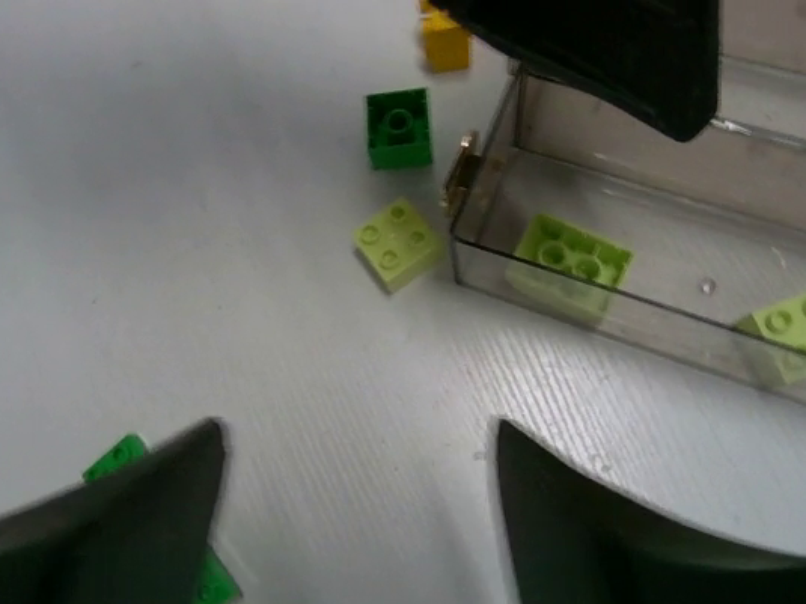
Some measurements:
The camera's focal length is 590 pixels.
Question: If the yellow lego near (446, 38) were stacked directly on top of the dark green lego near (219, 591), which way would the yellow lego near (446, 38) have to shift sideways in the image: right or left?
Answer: left

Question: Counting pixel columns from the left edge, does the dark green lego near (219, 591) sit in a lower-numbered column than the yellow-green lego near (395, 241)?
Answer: yes

